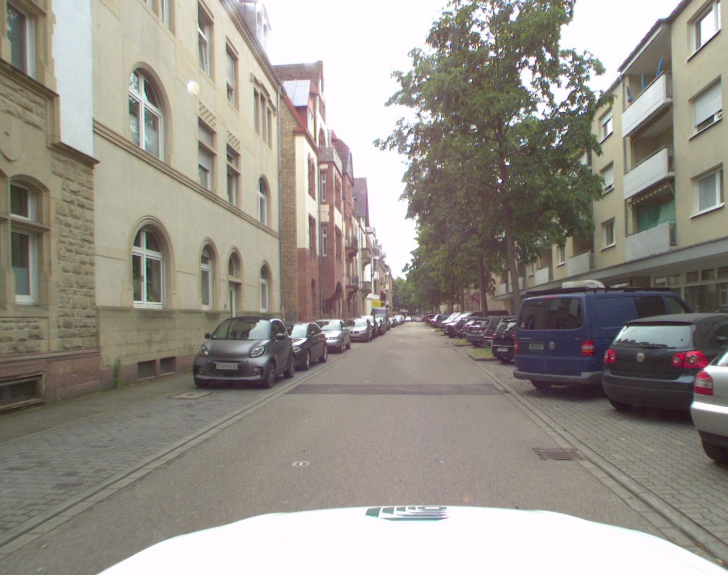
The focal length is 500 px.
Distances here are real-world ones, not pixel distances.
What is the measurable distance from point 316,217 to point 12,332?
84.5ft

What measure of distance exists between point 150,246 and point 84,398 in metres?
6.16

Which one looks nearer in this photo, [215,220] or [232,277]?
[215,220]

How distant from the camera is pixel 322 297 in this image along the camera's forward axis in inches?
1325

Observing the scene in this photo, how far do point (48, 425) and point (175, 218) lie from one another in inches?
301

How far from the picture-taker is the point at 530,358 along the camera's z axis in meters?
9.31

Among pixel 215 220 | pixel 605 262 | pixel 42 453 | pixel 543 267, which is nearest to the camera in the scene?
pixel 42 453

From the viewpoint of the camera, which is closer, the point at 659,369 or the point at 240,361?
the point at 659,369

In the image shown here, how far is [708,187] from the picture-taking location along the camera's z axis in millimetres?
16627

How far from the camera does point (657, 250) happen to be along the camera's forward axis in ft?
61.8

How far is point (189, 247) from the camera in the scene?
48.0 feet

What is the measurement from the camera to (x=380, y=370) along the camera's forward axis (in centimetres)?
1412

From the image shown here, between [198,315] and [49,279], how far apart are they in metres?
5.84

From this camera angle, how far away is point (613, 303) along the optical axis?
352 inches

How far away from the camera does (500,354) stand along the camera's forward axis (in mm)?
15281

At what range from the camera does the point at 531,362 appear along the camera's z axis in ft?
30.4

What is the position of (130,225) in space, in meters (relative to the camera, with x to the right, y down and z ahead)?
(-5.18, -1.33, 11.66)

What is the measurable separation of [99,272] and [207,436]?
5.57m

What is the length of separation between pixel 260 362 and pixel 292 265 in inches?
767

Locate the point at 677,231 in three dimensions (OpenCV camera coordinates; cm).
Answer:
(1174, -204, 1798)

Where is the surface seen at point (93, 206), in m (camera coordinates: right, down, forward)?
(-5.33, -1.56, 10.47)

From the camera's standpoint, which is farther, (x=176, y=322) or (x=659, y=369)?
(x=176, y=322)

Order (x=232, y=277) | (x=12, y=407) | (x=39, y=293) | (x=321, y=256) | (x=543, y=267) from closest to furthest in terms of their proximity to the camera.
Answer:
(x=12, y=407) < (x=39, y=293) < (x=232, y=277) < (x=321, y=256) < (x=543, y=267)
